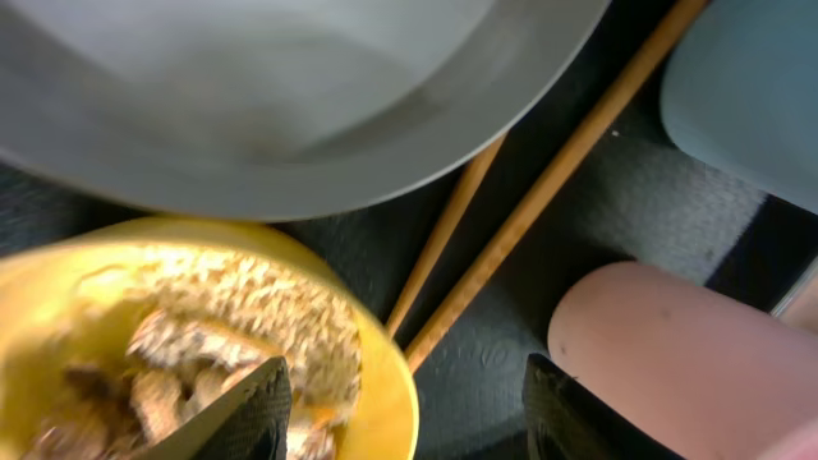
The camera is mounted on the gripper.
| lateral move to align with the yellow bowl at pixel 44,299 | left: 79 mm |
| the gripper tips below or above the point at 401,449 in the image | above |
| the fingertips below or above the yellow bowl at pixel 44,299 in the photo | below |
